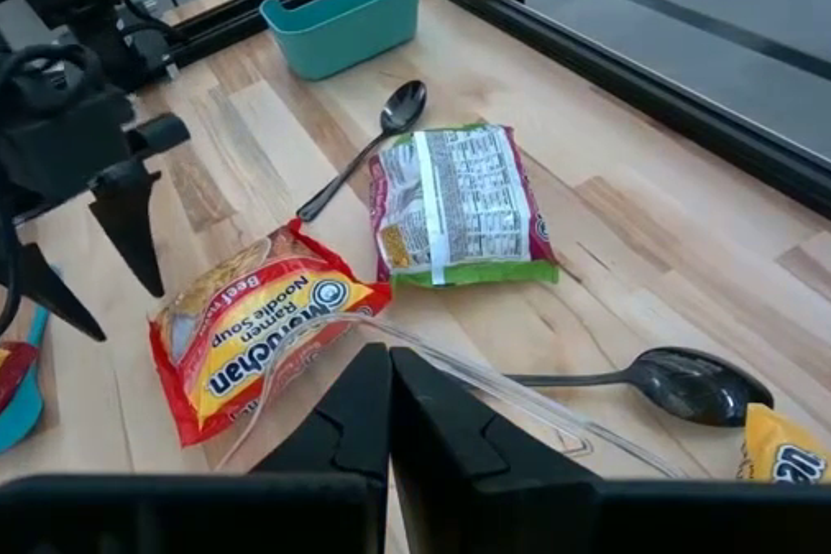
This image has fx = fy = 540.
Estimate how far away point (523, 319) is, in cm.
33.0
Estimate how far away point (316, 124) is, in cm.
50.6
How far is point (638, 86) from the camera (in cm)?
41.2
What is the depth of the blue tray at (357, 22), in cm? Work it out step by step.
Physical size: about 14.1 cm
Edges: (278, 42), (416, 12)
Size in pixels = sqrt((416 - 278)^2 + (42 - 12)^2) = 141 px
Distance from the camera = focal length * physical size / size in pixels = 540 * 14.1 / 141 = 54.0 cm
